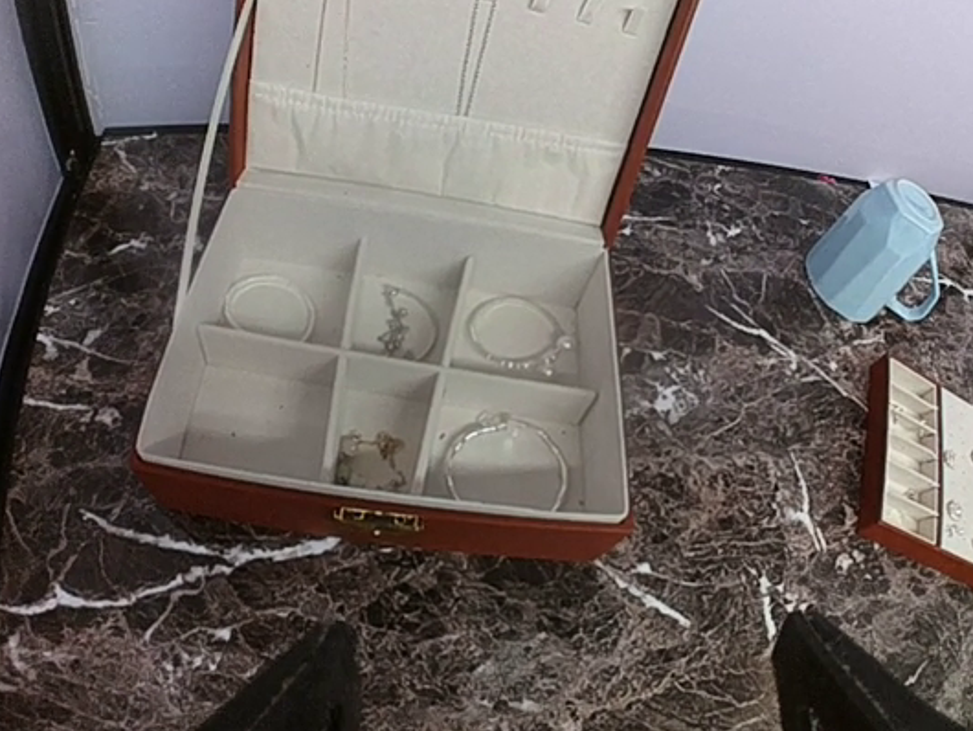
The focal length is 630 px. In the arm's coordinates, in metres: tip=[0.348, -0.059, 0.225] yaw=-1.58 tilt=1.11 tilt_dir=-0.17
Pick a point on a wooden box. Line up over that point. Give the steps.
Wooden box: pixel (957, 498)
Going straight down, the gripper lands at: (431, 709)
Offset right in the image ~ 0.362 m
Offset up in the image ~ 0.121 m
Image right, in the arm's axes = (cos(yaw), sin(yaw)) = (cos(-1.58), sin(-1.58)) = (-0.009, -1.000)
Image up, in the arm's axes = (-sin(yaw), cos(yaw)) = (1.000, -0.009)
Move = offset right * image right + offset up * image up = 0.362 * (-0.009, -1.000) + 0.121 * (1.000, -0.009) = (0.118, -0.363) m
Target = tip + move = (0.348, -0.059) + (0.118, -0.363) = (0.466, -0.422) m
Length of the move = sqrt(0.118**2 + (-0.363)**2) = 0.382 m
Lined up to begin with (within 0.02 m)? 0.382 >= 0.02, so no
